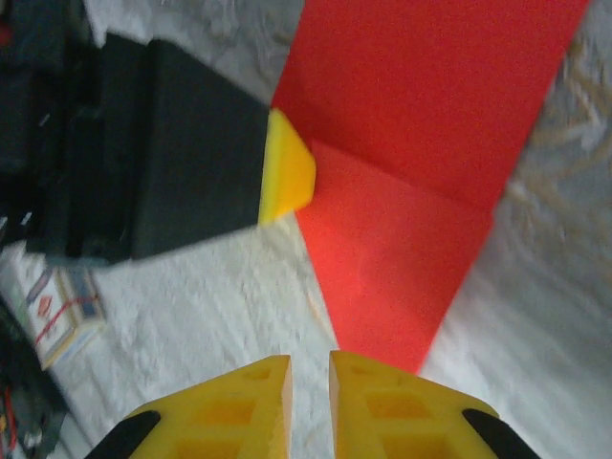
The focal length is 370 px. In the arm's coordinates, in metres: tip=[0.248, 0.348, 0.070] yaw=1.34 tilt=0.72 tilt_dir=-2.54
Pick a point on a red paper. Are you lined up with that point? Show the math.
Red paper: pixel (392, 252)
Where the gripper would land if lowered vertically: (388, 327)
Error right in the image ~ 0.003 m
Error up in the image ~ 0.027 m
Image right, in the arm's axes = (cos(yaw), sin(yaw)) = (cos(1.34), sin(1.34)) = (0.229, 0.973)
Image up, in the arm's axes = (-sin(yaw), cos(yaw)) = (-0.973, 0.229)
Move = error right * image right + error up * image up = 0.003 * (0.229, 0.973) + 0.027 * (-0.973, 0.229) = (-0.026, 0.009) m
Goal = tip + move = (0.248, 0.348) + (-0.026, 0.009) = (0.222, 0.357) m
Length of the move = sqrt((-0.026)**2 + 0.009**2) = 0.028 m
Lined up (within 0.02 m)? 0.028 >= 0.02, so no
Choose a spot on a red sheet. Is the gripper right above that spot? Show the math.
Red sheet: pixel (426, 88)
Where the gripper would land if lowered vertically: (388, 327)
Error right in the image ~ 0.017 m
Error up in the image ~ 0.083 m
Image right, in the arm's axes = (cos(yaw), sin(yaw)) = (cos(1.34), sin(1.34)) = (0.229, 0.973)
Image up, in the arm's axes = (-sin(yaw), cos(yaw)) = (-0.973, 0.229)
Move = error right * image right + error up * image up = 0.017 * (0.229, 0.973) + 0.083 * (-0.973, 0.229) = (-0.077, 0.036) m
Goal = tip + move = (0.248, 0.348) + (-0.077, 0.036) = (0.171, 0.384) m
Length of the move = sqrt((-0.077)**2 + 0.036**2) = 0.085 m
Lined up (within 0.02 m)? 0.085 >= 0.02, so no
